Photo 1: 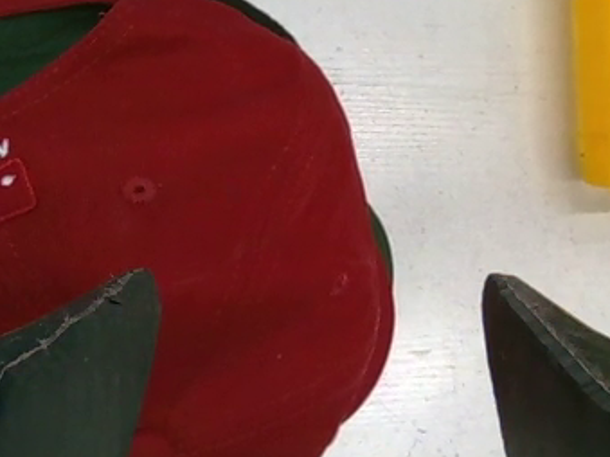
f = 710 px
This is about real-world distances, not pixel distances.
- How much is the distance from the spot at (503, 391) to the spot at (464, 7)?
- About 39.3 cm.
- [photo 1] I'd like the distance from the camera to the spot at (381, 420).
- Roughly 47.8 cm.
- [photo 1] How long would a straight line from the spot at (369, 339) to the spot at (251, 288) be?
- Close to 6.3 cm.
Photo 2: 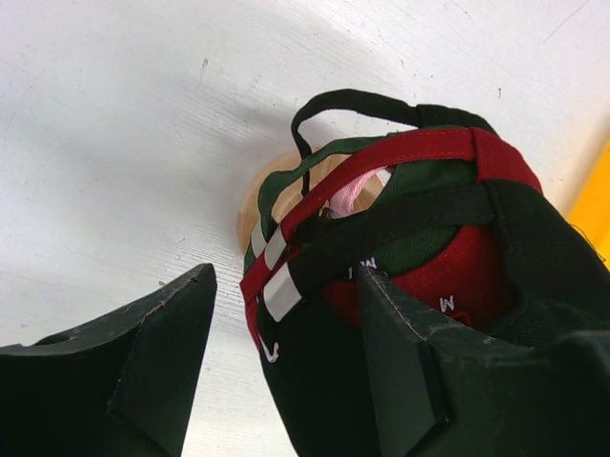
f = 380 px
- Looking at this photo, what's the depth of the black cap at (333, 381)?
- 15.7 cm from the camera.
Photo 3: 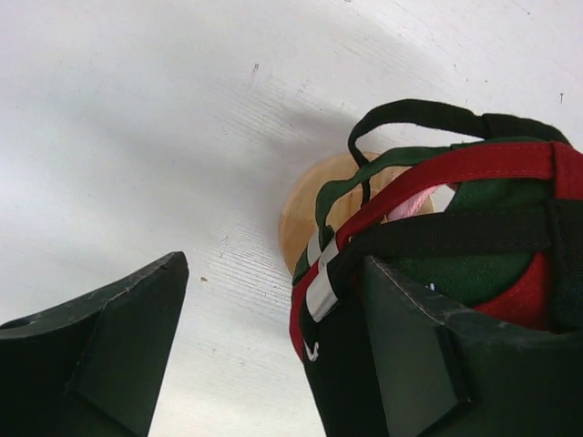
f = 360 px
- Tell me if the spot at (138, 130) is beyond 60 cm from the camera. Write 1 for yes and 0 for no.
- 0
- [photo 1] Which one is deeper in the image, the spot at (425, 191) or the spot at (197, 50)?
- My answer is the spot at (425, 191).
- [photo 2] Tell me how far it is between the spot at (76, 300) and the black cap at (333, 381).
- Roughly 28.0 cm in a straight line.
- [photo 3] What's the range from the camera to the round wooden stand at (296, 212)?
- The depth is 34.8 cm.
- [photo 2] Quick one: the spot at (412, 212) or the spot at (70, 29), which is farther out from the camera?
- The spot at (70, 29) is the farther one.
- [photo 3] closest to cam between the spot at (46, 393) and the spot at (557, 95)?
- The spot at (46, 393) is closest.
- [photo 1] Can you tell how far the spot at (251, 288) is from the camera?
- It's roughly 21.5 cm from the lens.
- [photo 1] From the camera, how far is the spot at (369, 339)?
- The spot at (369, 339) sits about 25.9 cm away.
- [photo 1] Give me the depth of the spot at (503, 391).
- About 13.3 cm.
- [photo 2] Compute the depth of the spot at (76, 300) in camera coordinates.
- That's 33.5 cm.
